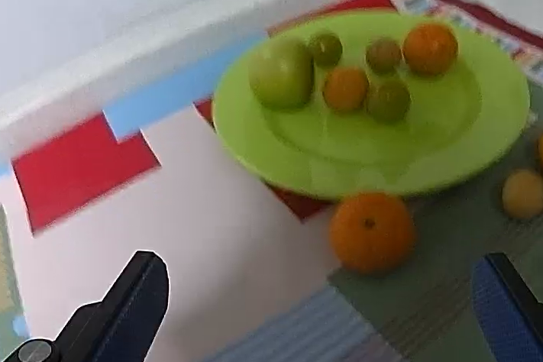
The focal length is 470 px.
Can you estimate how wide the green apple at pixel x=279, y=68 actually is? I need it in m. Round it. 0.04
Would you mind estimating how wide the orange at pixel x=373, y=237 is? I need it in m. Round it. 0.04
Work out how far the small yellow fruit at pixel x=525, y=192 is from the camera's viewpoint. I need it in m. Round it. 0.23
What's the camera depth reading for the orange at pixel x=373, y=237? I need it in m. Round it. 0.21
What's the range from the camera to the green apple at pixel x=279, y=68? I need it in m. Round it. 0.31
